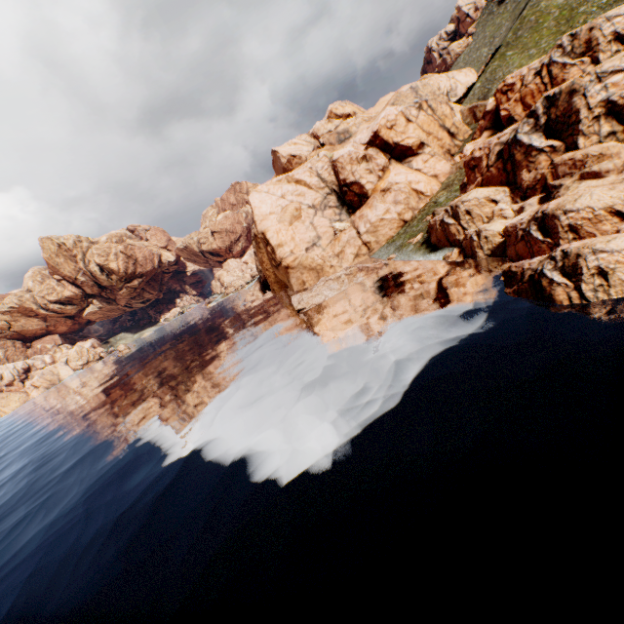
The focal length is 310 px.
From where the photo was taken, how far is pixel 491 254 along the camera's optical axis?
2509cm

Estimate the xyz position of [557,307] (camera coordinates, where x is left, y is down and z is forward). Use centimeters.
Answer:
(-1183, -21, 1505)

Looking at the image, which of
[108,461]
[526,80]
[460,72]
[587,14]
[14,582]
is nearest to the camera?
[14,582]

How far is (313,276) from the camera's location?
51.0 meters

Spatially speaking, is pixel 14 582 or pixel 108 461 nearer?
pixel 14 582

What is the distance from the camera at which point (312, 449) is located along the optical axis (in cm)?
1396

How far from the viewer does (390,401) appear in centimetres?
1453

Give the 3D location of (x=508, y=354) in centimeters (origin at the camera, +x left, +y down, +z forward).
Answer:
(-858, 185, 1363)

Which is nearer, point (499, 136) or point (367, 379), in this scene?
point (367, 379)

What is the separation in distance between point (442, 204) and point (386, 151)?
2061 cm

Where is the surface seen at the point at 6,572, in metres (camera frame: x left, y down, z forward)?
(16.10, 13.74, 16.44)

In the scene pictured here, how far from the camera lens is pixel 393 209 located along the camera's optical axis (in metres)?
49.2

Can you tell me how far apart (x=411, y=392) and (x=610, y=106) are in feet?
79.5

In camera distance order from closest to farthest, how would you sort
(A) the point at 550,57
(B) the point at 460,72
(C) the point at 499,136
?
1. (C) the point at 499,136
2. (A) the point at 550,57
3. (B) the point at 460,72

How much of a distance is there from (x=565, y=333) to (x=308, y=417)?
482 inches

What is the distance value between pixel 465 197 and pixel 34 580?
3907 cm

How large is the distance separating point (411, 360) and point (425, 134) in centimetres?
5399

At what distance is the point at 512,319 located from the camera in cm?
1592

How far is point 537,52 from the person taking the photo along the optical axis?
5941 cm

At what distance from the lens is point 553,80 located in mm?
41000

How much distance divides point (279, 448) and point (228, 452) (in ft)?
11.7

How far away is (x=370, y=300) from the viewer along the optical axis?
29547mm

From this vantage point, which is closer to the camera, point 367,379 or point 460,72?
point 367,379
